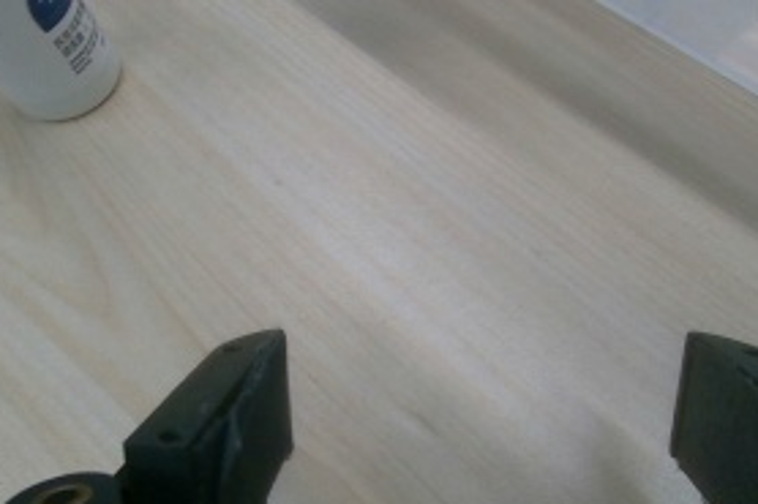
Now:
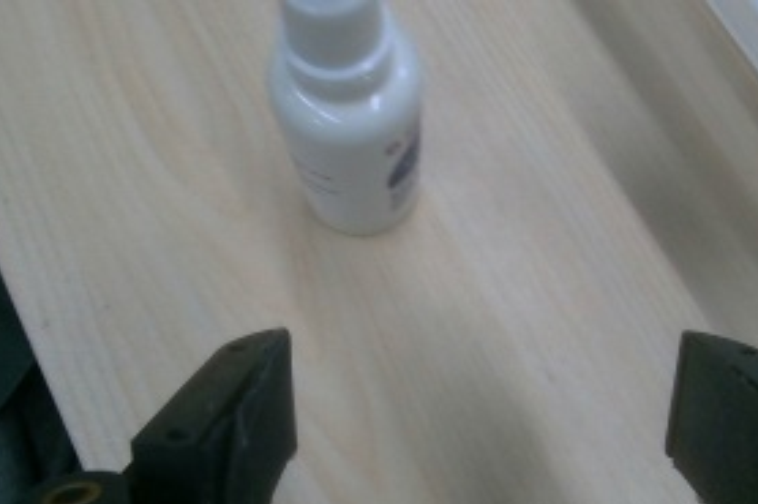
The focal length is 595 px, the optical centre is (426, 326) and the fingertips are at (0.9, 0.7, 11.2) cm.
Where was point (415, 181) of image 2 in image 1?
[91, 38]
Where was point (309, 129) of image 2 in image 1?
out of view
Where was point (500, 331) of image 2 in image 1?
[221, 156]
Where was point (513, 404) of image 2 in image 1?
[248, 218]
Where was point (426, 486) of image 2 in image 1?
[171, 310]
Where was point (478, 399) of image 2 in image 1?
[209, 221]
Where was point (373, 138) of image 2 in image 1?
out of view
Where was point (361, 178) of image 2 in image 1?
[4, 17]
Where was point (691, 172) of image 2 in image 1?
out of view
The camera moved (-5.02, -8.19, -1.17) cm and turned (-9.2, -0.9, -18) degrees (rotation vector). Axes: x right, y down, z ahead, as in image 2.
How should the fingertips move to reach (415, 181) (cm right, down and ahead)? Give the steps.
Same point in image 1: (91, 38)
Lens distortion: small
With the camera's turn undone = (91, 38) rotated by (9.2, 0.9, 18) degrees = (198, -189)
Shift in y = -189 − 181 = -370 px
Pixels from centre = -189 − 326 = -515 px
Depth = (focal length × move down − pixels from centre × move ahead) / shift = (595 × (-8.19) − (-515) × (-1.17)) / (-370) = (-4873.05 − 602.55) / (-370) = -5475.6 / (-370) = 14.8 cm
Right of the camera = (x − centre x) × depth / focal length = (415 − 426) × 14.8 / 595 = -0.3 cm
Down from the camera = (y − centre y) × depth / focal length = (181 − 326) × 14.8 / 595 = -3.6 cm
From the fingertips = (right, down, depth) − fingertips = (-0.3, -3.6, 14.8) − (0.9, 0.7, 11.2) = (-1.2, -4.3, 3.6) cm
Would closing now pinch that exact spot? no
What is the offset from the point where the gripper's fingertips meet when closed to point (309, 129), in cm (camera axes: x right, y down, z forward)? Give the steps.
Same point in image 1: out of view, so can't triangulate
Depth by eye ≈ 11.7 cm
Right of the camera = (x − centre x) × depth / focal length = (309 − 426) × 11.7 / 595 = -2.3 cm
Down from the camera = (y − centre y) × depth / focal length = (129 − 326) × 11.7 / 595 = -3.9 cm
From the fingertips = (right, down, depth) − fingertips = (-2.3, -3.9, 11.7) − (0.9, 0.7, 11.2) = (-3.2, -4.6, 0.5) cm
Would closing now pinch that exact spot? no
